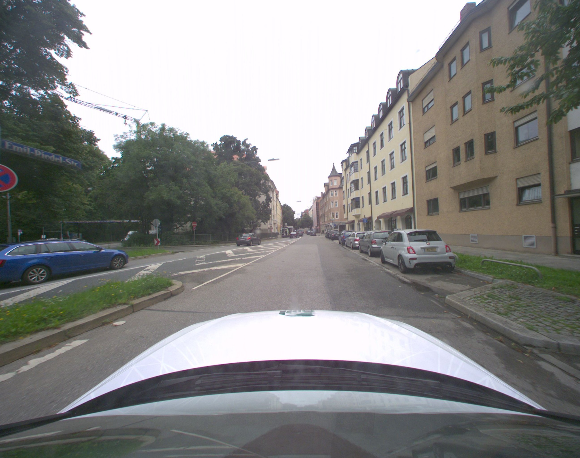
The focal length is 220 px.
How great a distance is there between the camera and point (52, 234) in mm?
50410

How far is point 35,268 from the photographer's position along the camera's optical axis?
7.18 metres

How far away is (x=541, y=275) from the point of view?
525cm

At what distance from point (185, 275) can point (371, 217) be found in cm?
2935

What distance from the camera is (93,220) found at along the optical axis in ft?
163

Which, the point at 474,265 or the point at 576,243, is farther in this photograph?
the point at 576,243

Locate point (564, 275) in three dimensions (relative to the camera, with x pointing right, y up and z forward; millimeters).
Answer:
(6594, -1153, 5297)

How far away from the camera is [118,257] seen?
32.8 ft

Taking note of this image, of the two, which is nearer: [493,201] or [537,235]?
[537,235]

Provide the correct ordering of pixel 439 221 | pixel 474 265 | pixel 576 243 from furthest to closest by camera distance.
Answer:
1. pixel 439 221
2. pixel 576 243
3. pixel 474 265

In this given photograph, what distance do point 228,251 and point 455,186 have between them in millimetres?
16847

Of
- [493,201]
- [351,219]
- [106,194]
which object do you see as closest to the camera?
[493,201]

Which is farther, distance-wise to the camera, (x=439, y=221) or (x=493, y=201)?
(x=439, y=221)

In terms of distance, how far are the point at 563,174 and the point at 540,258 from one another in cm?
348

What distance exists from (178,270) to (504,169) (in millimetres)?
16414

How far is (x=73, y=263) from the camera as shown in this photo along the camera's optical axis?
324 inches

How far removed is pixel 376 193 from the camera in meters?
30.5

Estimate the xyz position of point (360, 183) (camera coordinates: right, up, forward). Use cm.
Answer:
(1160, 763, 3772)

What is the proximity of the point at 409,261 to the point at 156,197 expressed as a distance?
23387 mm

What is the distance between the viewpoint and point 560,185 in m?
8.78

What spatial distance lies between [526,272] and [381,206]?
959 inches

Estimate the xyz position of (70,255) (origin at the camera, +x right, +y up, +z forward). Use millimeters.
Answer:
(-8408, -1037, 8163)

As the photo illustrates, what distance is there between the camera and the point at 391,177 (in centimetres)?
2510
